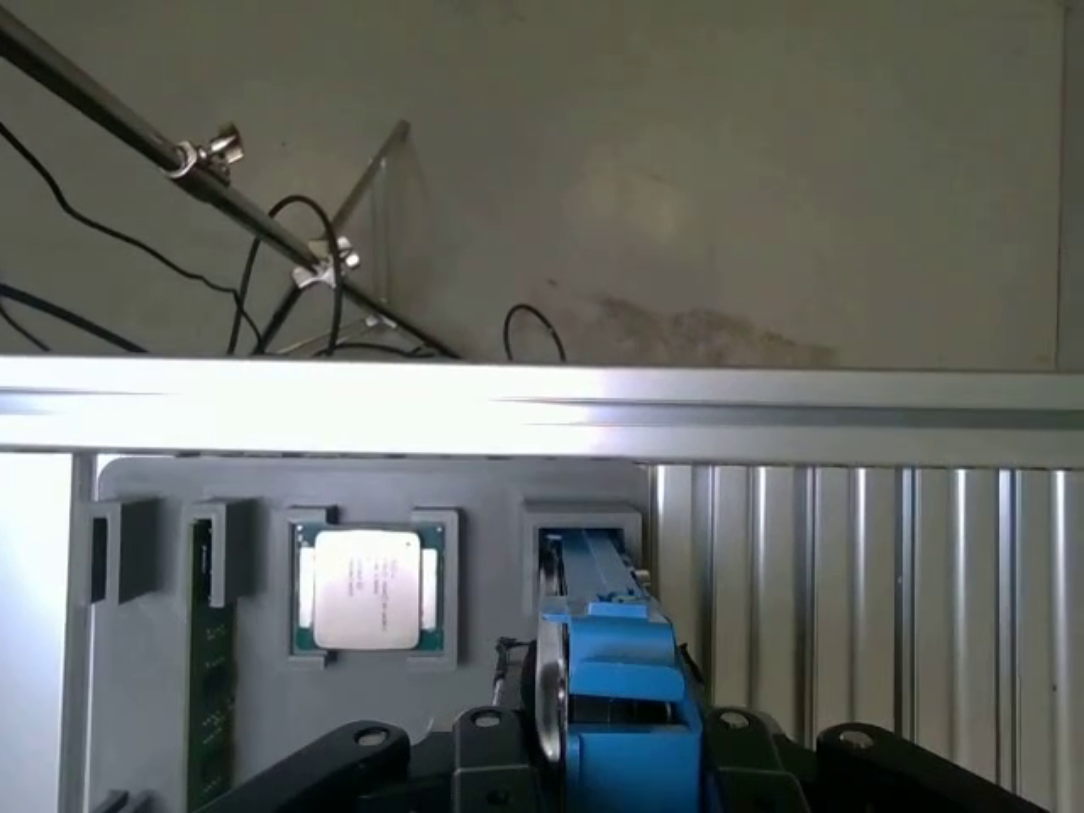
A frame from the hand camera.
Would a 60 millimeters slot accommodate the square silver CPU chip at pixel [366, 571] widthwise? Yes.
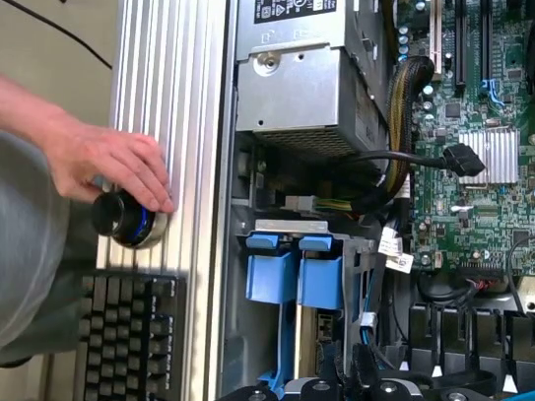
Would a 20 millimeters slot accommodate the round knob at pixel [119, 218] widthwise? No.
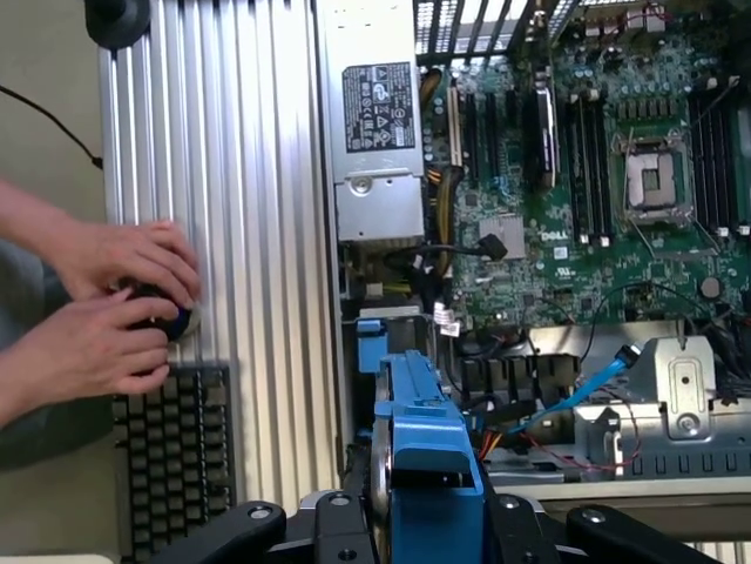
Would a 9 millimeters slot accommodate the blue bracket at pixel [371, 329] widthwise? No.
